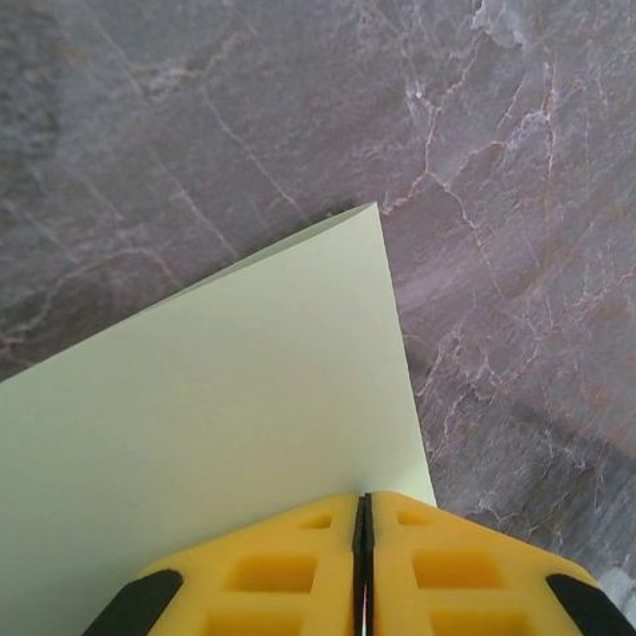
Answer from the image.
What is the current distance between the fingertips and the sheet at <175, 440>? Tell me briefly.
Distance is 4 centimetres.
